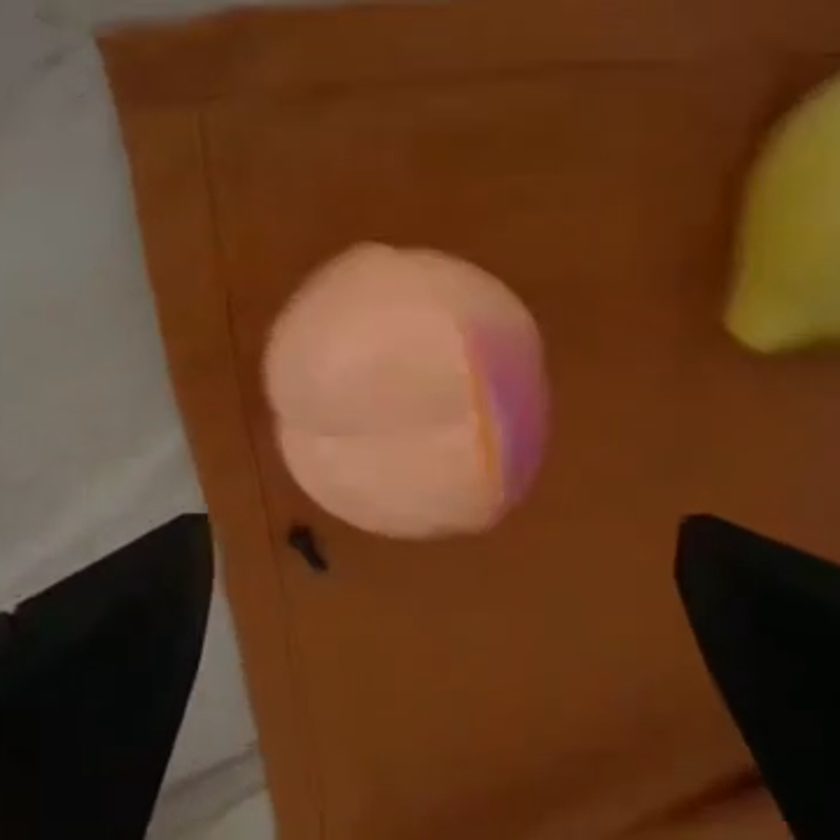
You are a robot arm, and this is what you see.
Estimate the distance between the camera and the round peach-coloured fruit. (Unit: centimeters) 11.7
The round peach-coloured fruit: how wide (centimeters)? 4.8
